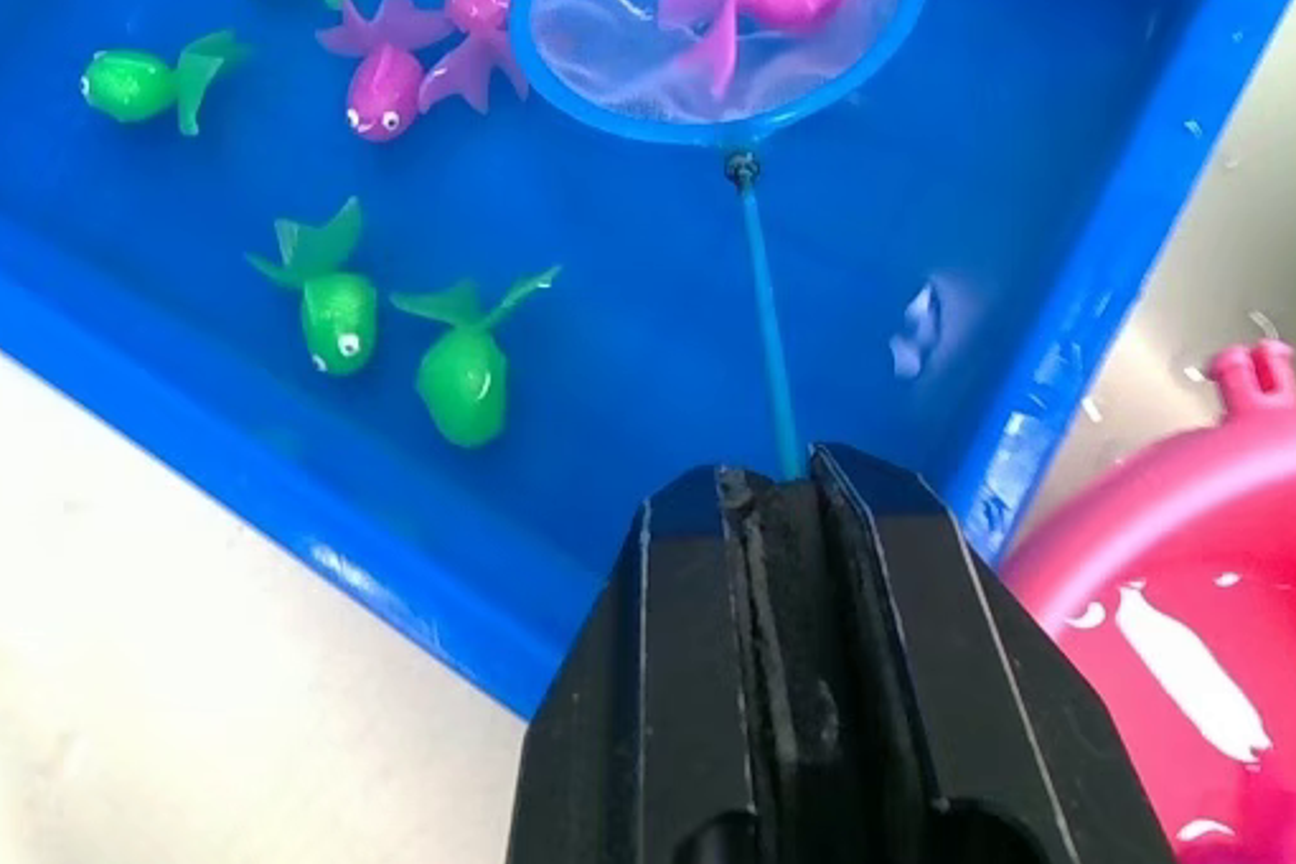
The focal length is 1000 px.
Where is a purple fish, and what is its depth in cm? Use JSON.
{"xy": [384, 92], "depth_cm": 22.1}
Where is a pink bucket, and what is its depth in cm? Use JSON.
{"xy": [1287, 593], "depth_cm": 17.3}
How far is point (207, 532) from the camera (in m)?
0.223
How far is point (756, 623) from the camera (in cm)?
6.7
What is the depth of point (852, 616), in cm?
6.9
